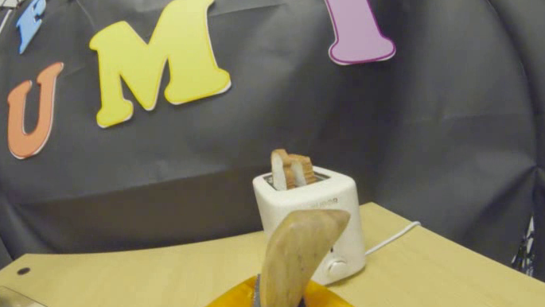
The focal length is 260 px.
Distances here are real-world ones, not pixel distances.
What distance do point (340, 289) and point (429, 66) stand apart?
545 mm

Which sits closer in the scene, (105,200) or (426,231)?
(426,231)

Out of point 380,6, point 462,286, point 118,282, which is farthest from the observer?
point 380,6

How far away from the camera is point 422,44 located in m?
0.49

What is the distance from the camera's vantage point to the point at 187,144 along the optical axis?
53.2cm

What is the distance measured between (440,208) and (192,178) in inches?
22.69

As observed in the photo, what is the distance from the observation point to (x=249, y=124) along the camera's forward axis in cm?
52.3

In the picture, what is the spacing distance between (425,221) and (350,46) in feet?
1.58

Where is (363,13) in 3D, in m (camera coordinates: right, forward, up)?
(0.197, 0.483, 0.361)

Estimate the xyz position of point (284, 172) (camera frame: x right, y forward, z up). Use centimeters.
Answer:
(1.9, 40.5, -3.3)

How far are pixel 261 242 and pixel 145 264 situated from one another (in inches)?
10.54

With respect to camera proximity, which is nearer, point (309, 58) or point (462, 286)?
point (462, 286)

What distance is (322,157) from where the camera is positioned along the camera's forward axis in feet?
1.78

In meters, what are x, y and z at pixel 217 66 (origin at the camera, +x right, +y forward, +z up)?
(-0.113, 0.517, 0.210)

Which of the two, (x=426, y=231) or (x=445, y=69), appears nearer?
(x=426, y=231)

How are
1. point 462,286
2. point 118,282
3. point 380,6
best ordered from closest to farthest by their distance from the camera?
point 462,286, point 118,282, point 380,6

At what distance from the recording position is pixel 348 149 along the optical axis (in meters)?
0.54

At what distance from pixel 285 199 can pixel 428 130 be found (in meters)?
0.41

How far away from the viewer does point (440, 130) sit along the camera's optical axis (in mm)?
507

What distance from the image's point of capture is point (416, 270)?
0.30 metres

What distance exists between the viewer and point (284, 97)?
51.6cm

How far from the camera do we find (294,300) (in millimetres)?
87

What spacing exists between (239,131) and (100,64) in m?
0.44
